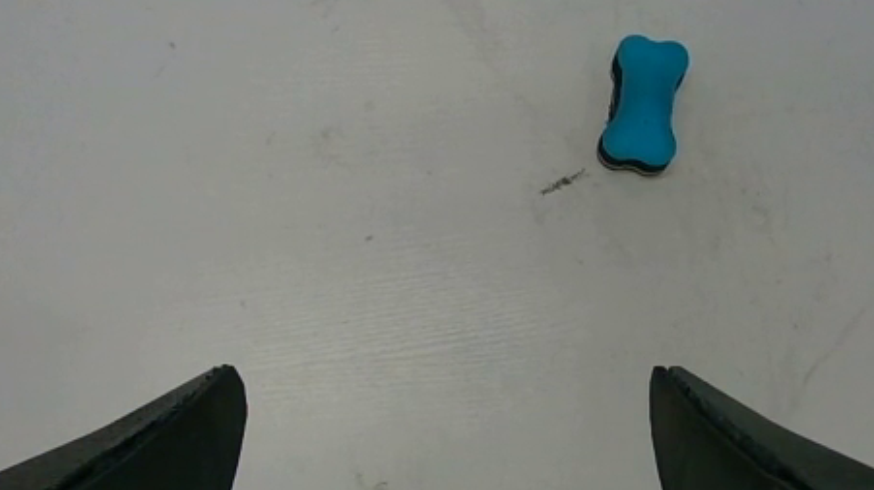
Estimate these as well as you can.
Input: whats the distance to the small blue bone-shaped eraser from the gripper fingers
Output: 0.304m
